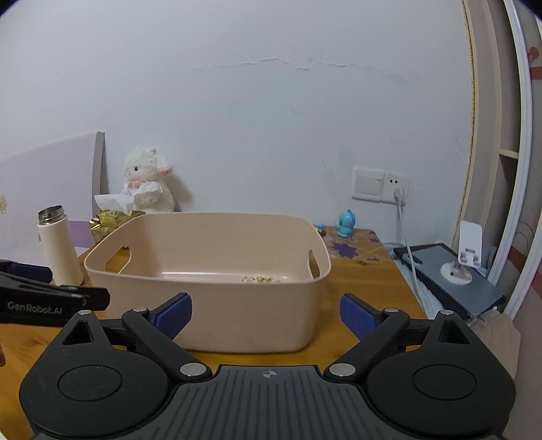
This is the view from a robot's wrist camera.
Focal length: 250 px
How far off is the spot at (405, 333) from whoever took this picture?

approximately 3.1 inches

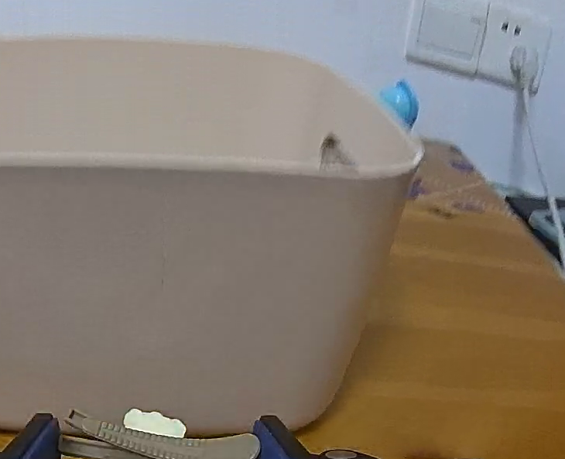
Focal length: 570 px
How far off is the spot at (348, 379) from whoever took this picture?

approximately 10.6 inches

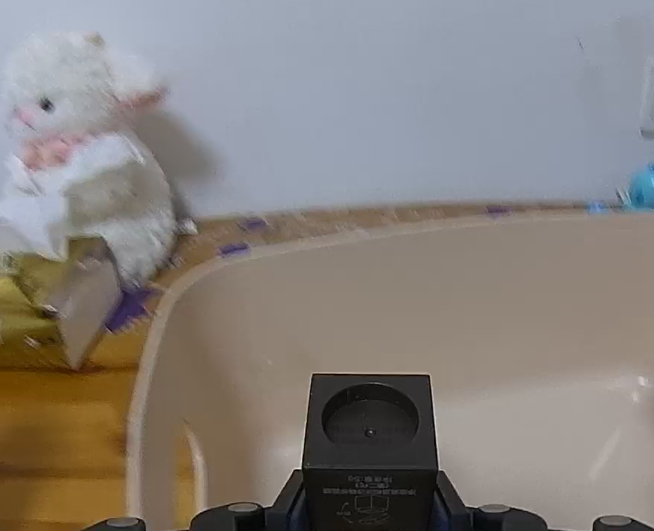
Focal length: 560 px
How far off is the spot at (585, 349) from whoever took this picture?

approximately 12.3 inches

